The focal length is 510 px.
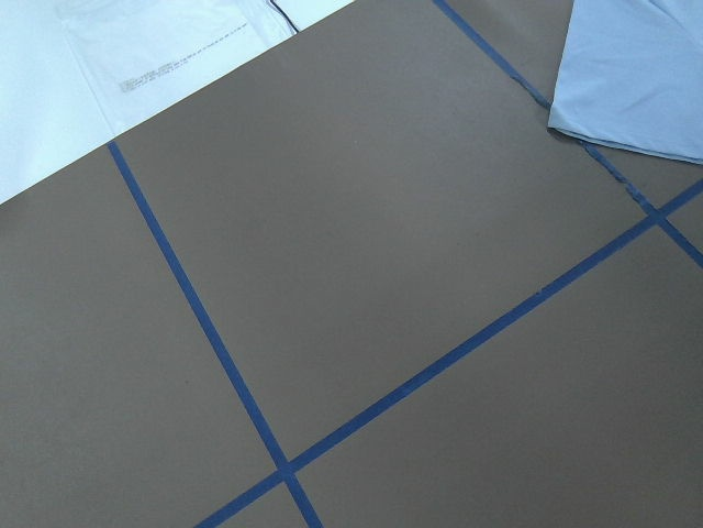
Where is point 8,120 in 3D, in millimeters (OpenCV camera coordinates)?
(-495, -211, 731)

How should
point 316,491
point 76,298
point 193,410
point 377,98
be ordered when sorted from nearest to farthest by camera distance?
point 316,491 → point 193,410 → point 76,298 → point 377,98

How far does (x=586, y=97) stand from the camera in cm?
52.3

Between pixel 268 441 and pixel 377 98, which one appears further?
pixel 377 98

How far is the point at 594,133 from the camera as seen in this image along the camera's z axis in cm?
50.6

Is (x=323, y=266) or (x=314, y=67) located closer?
(x=323, y=266)

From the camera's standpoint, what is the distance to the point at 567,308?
0.45m

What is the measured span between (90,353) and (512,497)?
1.288 feet

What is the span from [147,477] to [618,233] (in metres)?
0.47

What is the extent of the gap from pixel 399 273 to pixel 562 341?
15.4cm

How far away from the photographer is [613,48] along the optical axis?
54.2cm

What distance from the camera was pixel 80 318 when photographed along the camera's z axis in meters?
0.49

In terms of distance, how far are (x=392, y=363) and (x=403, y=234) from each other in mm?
124

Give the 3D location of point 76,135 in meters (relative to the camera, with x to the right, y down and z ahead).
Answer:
(-0.384, -0.182, 0.709)

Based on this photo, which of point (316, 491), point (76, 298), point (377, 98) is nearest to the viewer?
point (316, 491)

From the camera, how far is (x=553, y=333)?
44.3 centimetres

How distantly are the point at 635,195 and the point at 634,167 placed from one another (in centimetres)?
3.0

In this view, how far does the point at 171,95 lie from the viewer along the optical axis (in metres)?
0.72

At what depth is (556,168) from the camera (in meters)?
0.50

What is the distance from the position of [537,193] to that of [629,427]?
0.723ft

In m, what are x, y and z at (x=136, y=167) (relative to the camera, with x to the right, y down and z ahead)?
(-0.231, -0.106, 0.548)

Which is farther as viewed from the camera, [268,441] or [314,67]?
[314,67]

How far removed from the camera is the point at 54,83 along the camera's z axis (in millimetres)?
749
